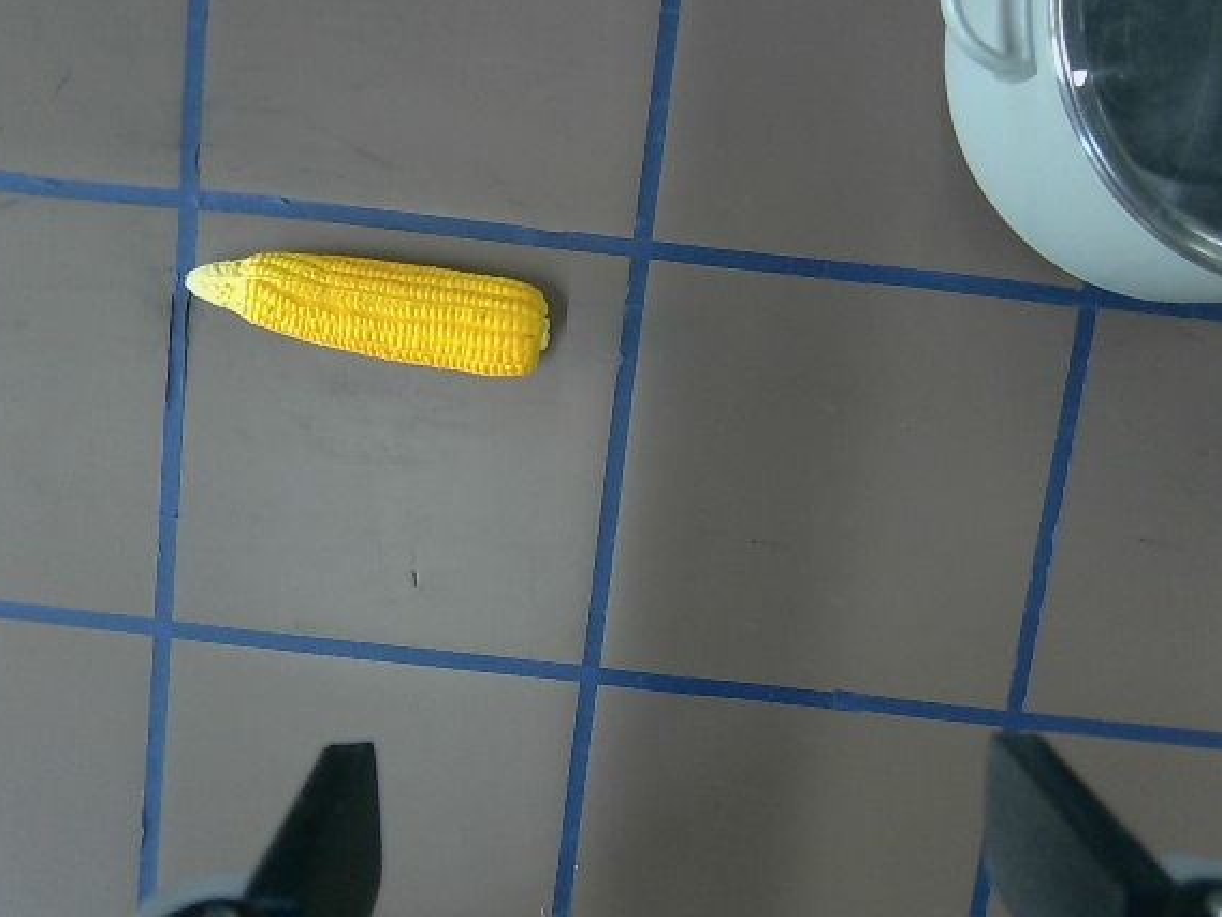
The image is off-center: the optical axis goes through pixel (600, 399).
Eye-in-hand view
<question>What translation vector, in centimetres, points from the camera to the corn? Axes: x right, y up, z backward.</question>
<answer>(-5.9, 3.6, -48.4)</answer>
